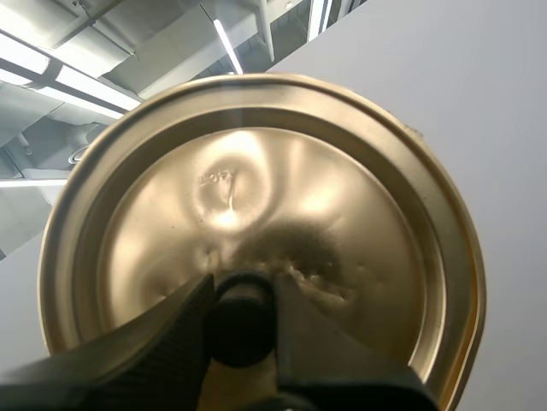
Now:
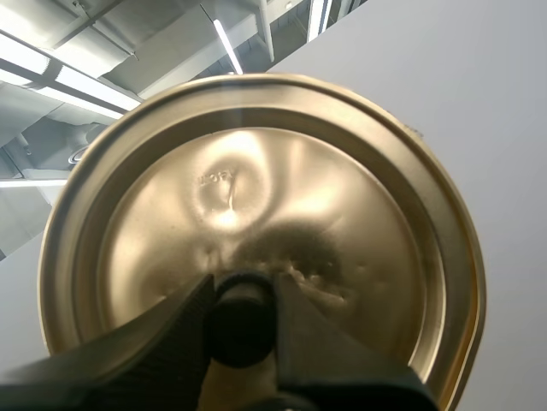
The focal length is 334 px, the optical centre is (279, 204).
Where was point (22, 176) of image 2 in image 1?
[22, 176]
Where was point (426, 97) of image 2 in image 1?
[427, 96]
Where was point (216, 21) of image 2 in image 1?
[216, 21]
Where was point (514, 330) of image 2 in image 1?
[516, 330]
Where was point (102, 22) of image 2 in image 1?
[102, 22]
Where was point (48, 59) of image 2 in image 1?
[48, 59]
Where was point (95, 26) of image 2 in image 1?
[95, 25]
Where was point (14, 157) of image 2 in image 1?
[14, 157]
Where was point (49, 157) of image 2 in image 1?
[50, 156]
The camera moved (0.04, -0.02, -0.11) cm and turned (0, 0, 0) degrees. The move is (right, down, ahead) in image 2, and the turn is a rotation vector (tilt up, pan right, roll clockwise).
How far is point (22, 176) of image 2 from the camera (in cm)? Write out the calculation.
In image 1: (22, 176)
Lens distortion: small
Corrected for the turn = (22, 176) rotated by (0, 0, 0) degrees = (22, 176)
Shift in x = 22 − 22 = 0 px, too small to triangulate
Depth by eye ≈ 216.6 cm
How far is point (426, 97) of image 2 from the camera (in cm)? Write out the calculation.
In image 1: (427, 96)
Lens distortion: small
Corrected for the turn = (427, 96) rotated by (0, 0, 0) degrees = (427, 96)
Shift in x = 427 − 426 = 1 px, too small to triangulate
Depth by eye ≈ 30.7 cm
